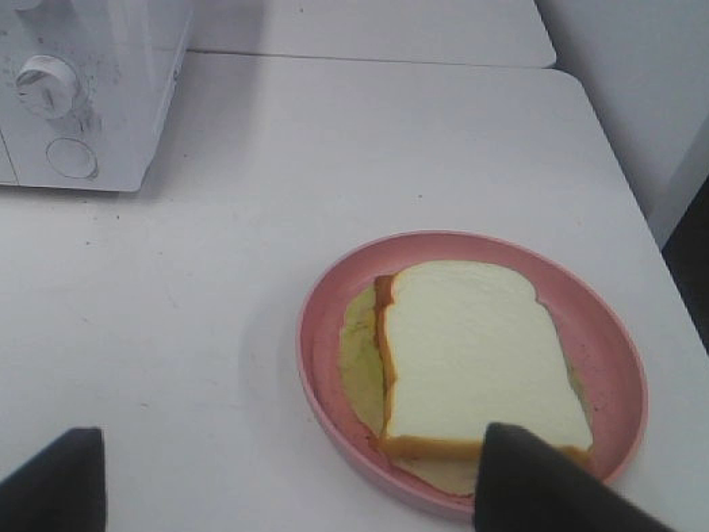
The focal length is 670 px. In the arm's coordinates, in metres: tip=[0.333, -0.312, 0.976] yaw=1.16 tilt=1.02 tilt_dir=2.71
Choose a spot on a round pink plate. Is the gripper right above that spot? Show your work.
Round pink plate: pixel (332, 291)
Going straight down, the gripper lands: below the picture
Gap right in the picture ≈ 0.042 m
Gap up in the picture ≈ 0.228 m
Picture right, in the arm's axes = (cos(yaw), sin(yaw)) = (cos(1.16), sin(1.16)) = (0.399, 0.917)
Picture up, in the arm's axes = (-sin(yaw), cos(yaw)) = (-0.917, 0.399)
Move = gap right · picture right + gap up · picture up = 0.042 · (0.399, 0.917) + 0.228 · (-0.917, 0.399) = (-0.192, 0.129) m
Target = tip + move = (0.333, -0.312) + (-0.192, 0.129) = (0.141, -0.183) m
Length of the move = √((-0.192)² + 0.129²) = 0.231 m
Lined up (within 0.02 m)? 0.231 ≥ 0.02, so no
